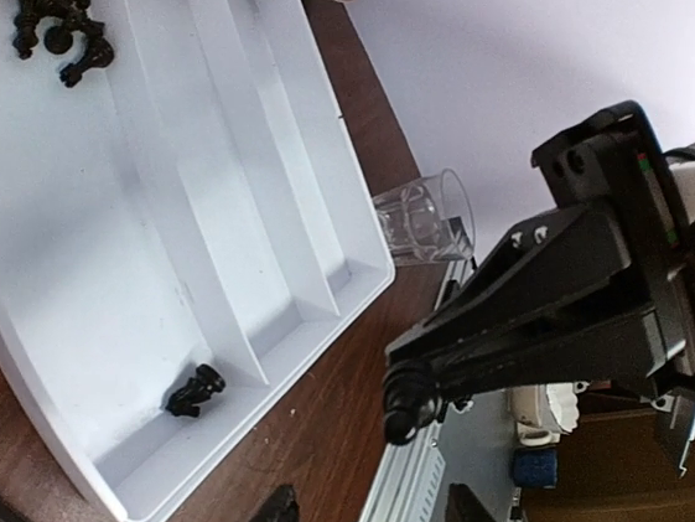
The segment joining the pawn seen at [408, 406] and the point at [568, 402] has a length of 76.9 centimetres.
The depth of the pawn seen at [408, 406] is 9.6 centimetres.
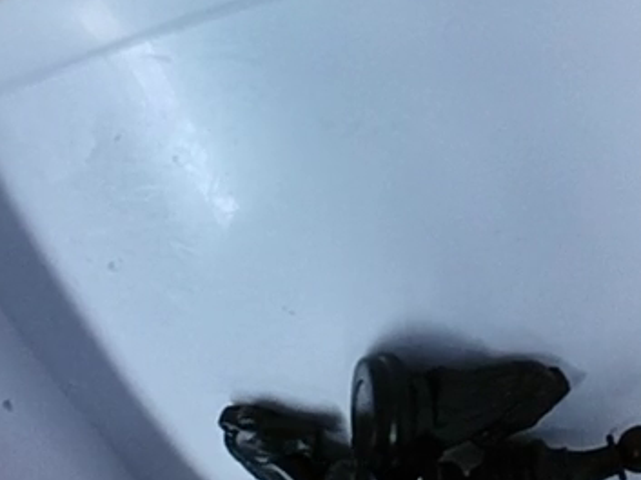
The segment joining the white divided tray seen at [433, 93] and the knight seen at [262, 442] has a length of 6.5 centimetres.
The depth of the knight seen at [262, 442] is 10.1 centimetres.
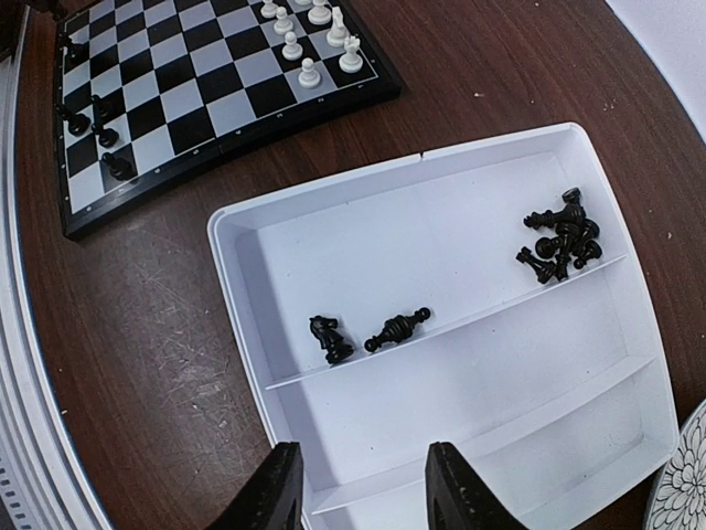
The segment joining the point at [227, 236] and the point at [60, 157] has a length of 18.1 centimetres.
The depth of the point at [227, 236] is 22.3 centimetres.
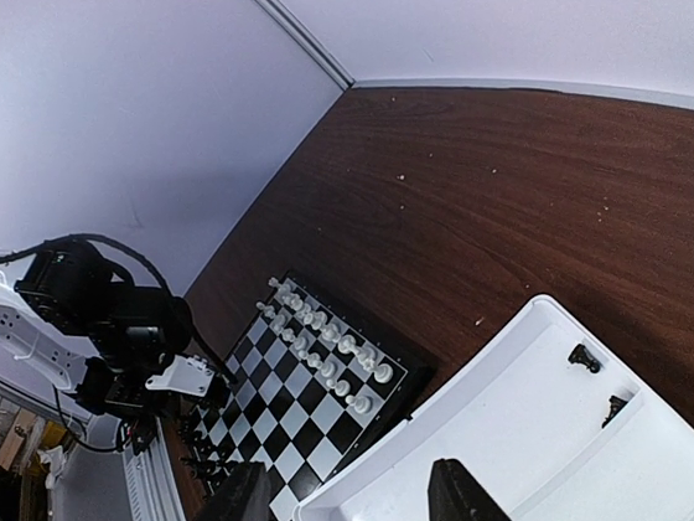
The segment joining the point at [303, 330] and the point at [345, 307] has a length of 6.0 centimetres.
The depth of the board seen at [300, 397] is 41.9 centimetres.
